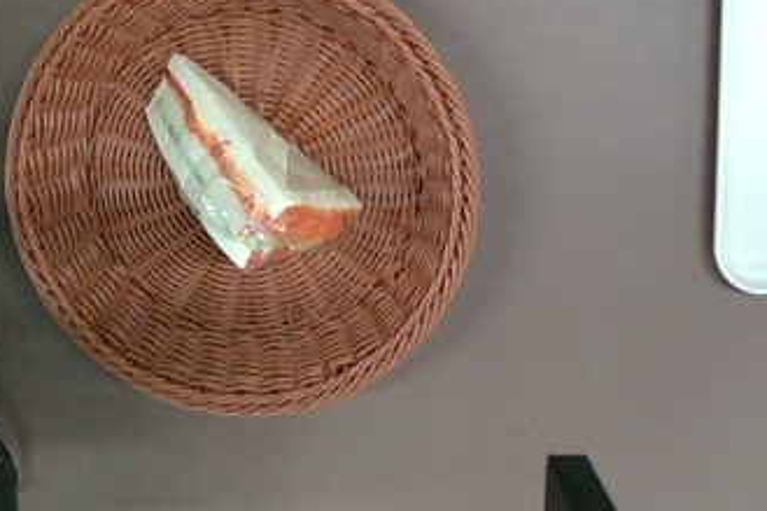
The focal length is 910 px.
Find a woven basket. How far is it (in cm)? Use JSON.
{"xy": [278, 337], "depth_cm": 61.7}
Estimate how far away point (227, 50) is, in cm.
58.2
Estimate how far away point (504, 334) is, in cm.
63.1
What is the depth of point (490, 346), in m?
0.633
